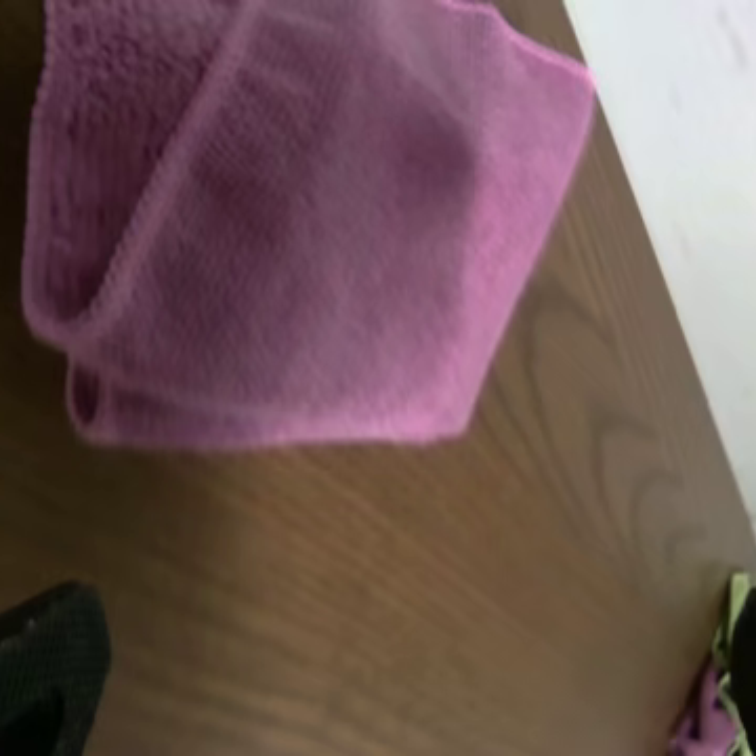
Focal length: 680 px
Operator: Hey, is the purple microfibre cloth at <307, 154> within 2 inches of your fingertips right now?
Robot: no
